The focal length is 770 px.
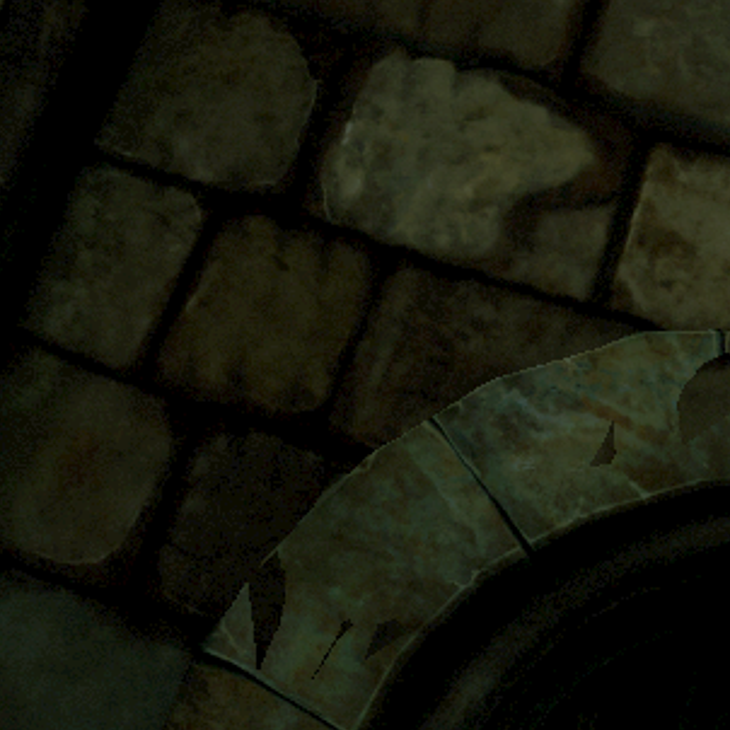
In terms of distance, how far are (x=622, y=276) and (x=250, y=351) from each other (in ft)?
1.68

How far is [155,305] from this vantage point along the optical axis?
1078 millimetres

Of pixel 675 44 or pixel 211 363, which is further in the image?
pixel 675 44

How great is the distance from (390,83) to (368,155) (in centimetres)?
12

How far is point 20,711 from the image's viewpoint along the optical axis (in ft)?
2.98

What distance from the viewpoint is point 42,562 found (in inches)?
38.1

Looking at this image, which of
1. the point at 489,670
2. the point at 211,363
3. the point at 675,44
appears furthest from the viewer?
the point at 675,44

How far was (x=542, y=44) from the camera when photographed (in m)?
1.21

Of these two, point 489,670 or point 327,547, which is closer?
point 489,670

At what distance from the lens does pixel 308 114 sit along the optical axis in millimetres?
1174

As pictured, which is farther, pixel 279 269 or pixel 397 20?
pixel 397 20

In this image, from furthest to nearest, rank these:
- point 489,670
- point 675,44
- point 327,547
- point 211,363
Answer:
1. point 675,44
2. point 211,363
3. point 327,547
4. point 489,670

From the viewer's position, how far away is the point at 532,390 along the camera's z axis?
106 centimetres

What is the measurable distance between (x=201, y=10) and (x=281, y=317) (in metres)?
0.50

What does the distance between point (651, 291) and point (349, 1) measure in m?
0.61

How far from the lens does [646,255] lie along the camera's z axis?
112cm

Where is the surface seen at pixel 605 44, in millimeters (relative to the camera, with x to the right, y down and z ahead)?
(335, -447, 1223)

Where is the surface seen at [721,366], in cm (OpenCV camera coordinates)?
(46, 1, 107)

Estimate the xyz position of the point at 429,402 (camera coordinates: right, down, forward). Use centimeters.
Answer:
(8, 6, 105)

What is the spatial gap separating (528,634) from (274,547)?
1.10 feet

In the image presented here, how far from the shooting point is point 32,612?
95 cm

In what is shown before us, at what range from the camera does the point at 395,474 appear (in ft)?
3.34

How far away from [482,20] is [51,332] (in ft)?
2.52
